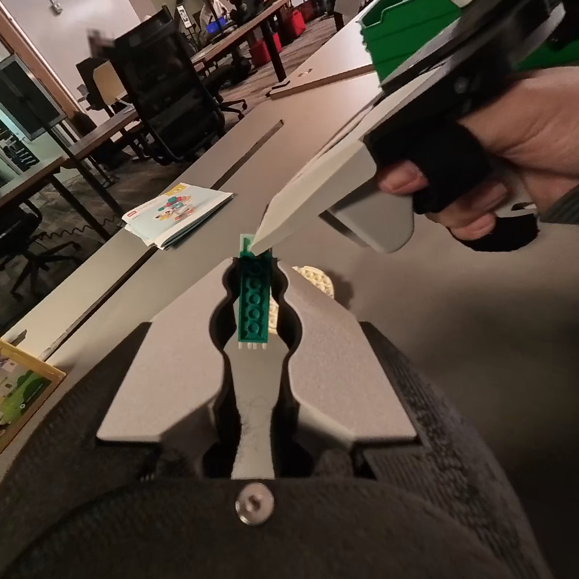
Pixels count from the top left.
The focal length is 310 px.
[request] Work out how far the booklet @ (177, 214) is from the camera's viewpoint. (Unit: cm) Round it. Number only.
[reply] 44
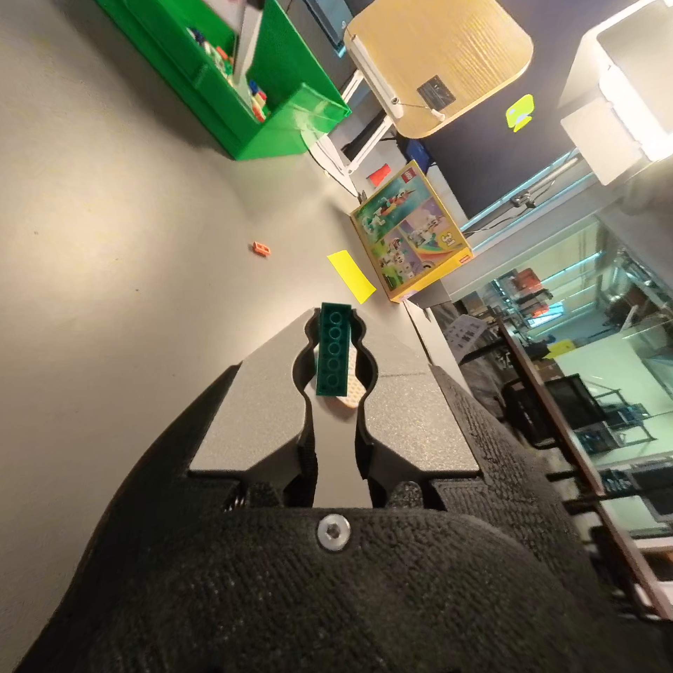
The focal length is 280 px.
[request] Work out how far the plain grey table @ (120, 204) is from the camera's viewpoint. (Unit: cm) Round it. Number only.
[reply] 17
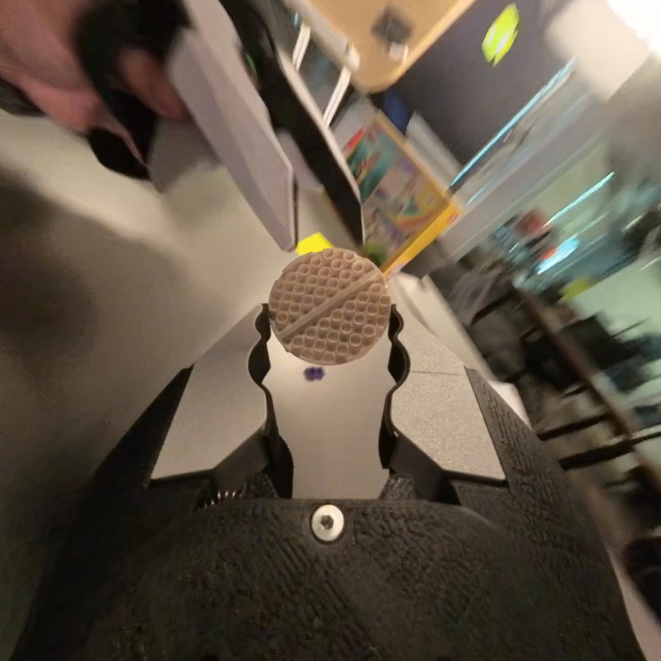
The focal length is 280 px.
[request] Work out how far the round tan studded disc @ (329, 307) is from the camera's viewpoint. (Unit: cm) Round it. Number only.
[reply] 14
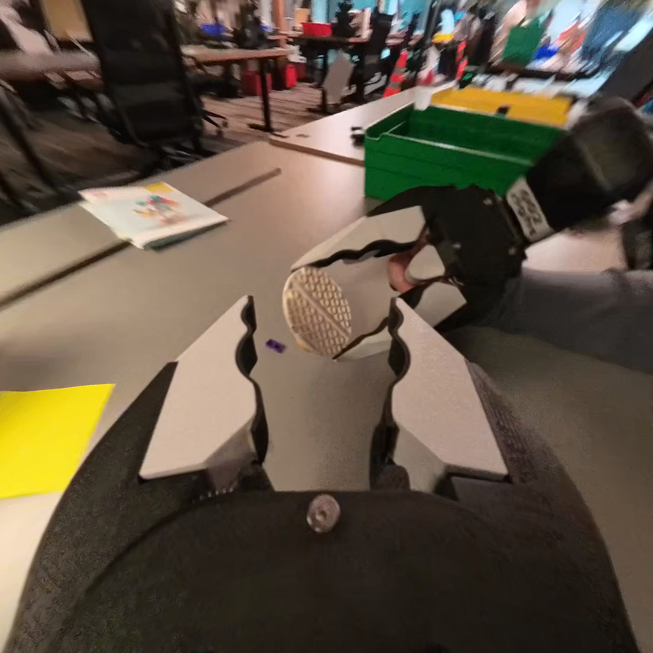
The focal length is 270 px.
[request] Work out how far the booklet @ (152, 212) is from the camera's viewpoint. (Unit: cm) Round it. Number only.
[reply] 39
